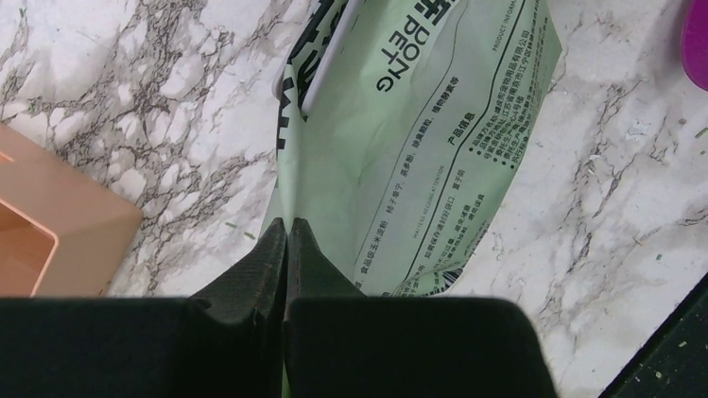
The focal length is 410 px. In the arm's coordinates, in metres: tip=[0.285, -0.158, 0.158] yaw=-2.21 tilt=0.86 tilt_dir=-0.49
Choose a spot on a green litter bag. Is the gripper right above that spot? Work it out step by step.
Green litter bag: pixel (417, 74)
Where the gripper would land: (334, 197)
Gap right in the picture: about 0.048 m
Gap up in the picture: about 0.062 m
Picture right, in the arm's axes = (cos(yaw), sin(yaw)) = (cos(-2.21), sin(-2.21)) = (-0.597, -0.803)
Picture up, in the arm's axes = (-sin(yaw), cos(yaw)) = (0.803, -0.597)
Move = gap right * picture right + gap up * picture up = 0.048 * (-0.597, -0.803) + 0.062 * (0.803, -0.597) = (0.021, -0.076) m
Goal = tip + move = (0.285, -0.158) + (0.021, -0.076) = (0.306, -0.234) m
Distance to move = sqrt(0.021^2 + (-0.076)^2) = 0.079 m
Lined up (within 0.02 m)? 0.079 >= 0.02, so no
